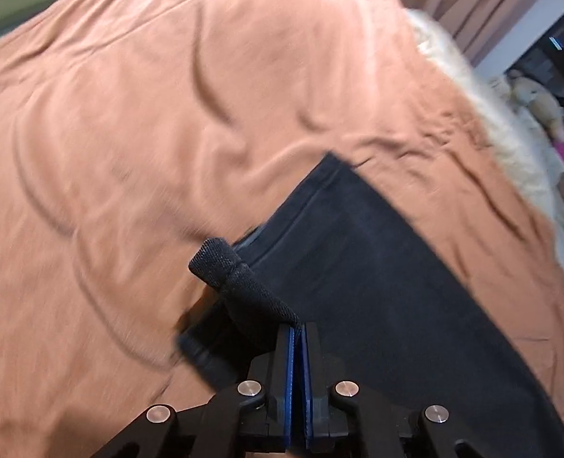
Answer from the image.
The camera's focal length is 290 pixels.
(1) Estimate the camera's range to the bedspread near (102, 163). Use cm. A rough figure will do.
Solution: 19
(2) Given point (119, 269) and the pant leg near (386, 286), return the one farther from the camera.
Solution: pant leg near (386, 286)
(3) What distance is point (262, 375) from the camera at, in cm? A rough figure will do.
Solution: 9
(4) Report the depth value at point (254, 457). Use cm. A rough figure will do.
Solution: 14
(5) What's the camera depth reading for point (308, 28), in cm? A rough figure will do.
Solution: 30
